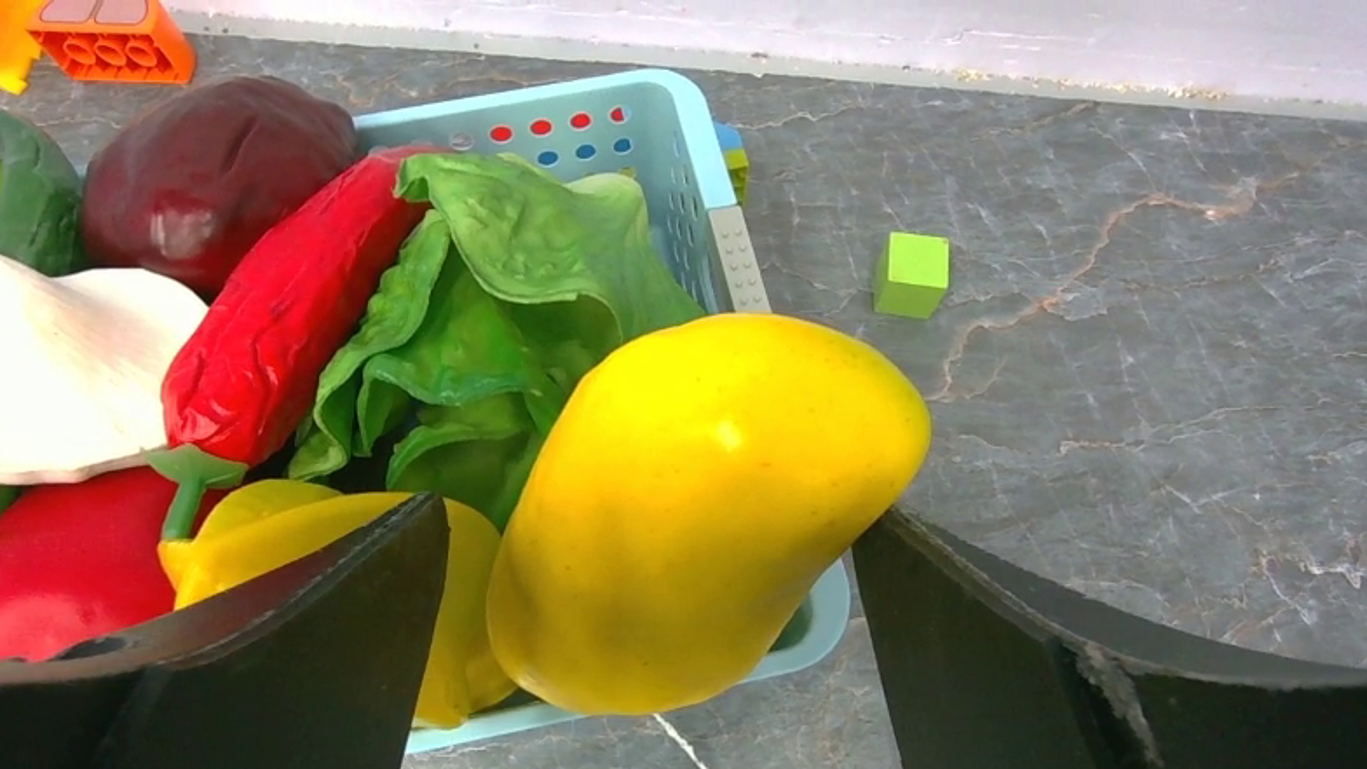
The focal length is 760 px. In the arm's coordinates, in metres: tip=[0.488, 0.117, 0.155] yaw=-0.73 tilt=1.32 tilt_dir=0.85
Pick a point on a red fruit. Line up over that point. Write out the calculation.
Red fruit: pixel (61, 583)
Going straight down, the gripper lands at: (649, 505)
Gap right in the image ≈ -0.127 m
Gap up in the image ≈ -0.013 m
Image right, in the arm's axes = (cos(yaw), sin(yaw)) = (cos(-0.73), sin(-0.73)) = (0.745, -0.667)
Image up, in the arm's axes = (-sin(yaw), cos(yaw)) = (0.667, 0.745)
Move = gap right · image right + gap up · image up = -0.127 · (0.745, -0.667) + (-0.013) · (0.667, 0.745) = (-0.103, 0.075) m
Target = tip + move = (0.488, 0.117) + (-0.103, 0.075) = (0.385, 0.192) m
Distance to move = √((-0.103)² + 0.075²) = 0.127 m
Already lined up (within 0.02 m)? 0.127 ≥ 0.02, so no
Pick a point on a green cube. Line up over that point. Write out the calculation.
Green cube: pixel (909, 288)
Going straight down, the gripper lands at: (649, 505)
Gap right in the image ≈ 0.104 m
Gap up in the image ≈ 0.130 m
Image right, in the arm's axes = (cos(yaw), sin(yaw)) = (cos(-0.73), sin(-0.73)) = (0.745, -0.667)
Image up, in the arm's axes = (-sin(yaw), cos(yaw)) = (0.667, 0.745)
Move = gap right · image right + gap up · image up = 0.104 · (0.745, -0.667) + 0.130 · (0.667, 0.745) = (0.164, 0.027) m
Target = tip + move = (0.488, 0.117) + (0.164, 0.027) = (0.652, 0.144) m
Distance to move = √(0.164² + 0.027²) = 0.166 m
Already lined up (within 0.02 m)? 0.166 ≥ 0.02, so no
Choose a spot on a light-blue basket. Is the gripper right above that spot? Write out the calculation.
Light-blue basket: pixel (626, 121)
Going straight down, the gripper lands at: (649, 505)
Gap right in the image ≈ -0.010 m
Gap up in the image ≈ 0.171 m
Image right, in the arm's axes = (cos(yaw), sin(yaw)) = (cos(-0.73), sin(-0.73)) = (0.745, -0.667)
Image up, in the arm's axes = (-sin(yaw), cos(yaw)) = (0.667, 0.745)
Move = gap right · image right + gap up · image up = -0.010 · (0.745, -0.667) + 0.171 · (0.667, 0.745) = (0.107, 0.134) m
Target = tip + move = (0.488, 0.117) + (0.107, 0.134) = (0.595, 0.251) m
Distance to move = √(0.107² + 0.134²) = 0.171 m
Lined up (within 0.02 m)? 0.171 ≥ 0.02, so no
